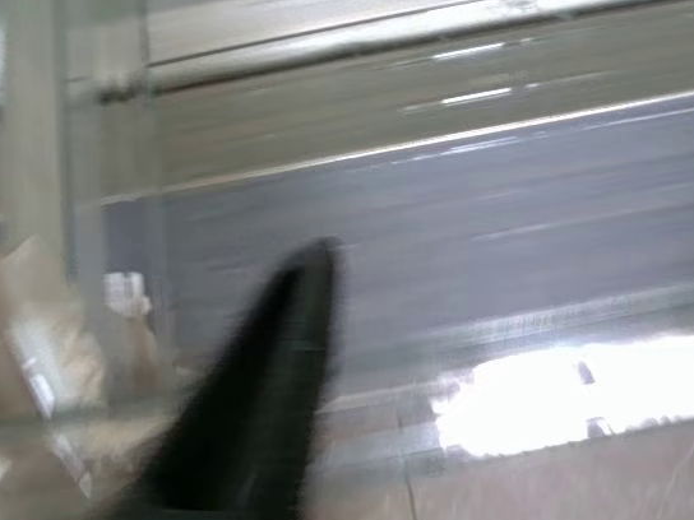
How far away does the point at (202, 17) sit from the point where this was shot?
[A] 21.6 centimetres
[B] 45.4 centimetres
B
What is the distance between the camera and the point at (268, 185)?
[A] 97.2 centimetres
[B] 46.2 centimetres
B
Looking at this photo, what's the depth of the point at (158, 26)?
[A] 72.7 centimetres
[B] 45.6 centimetres
B
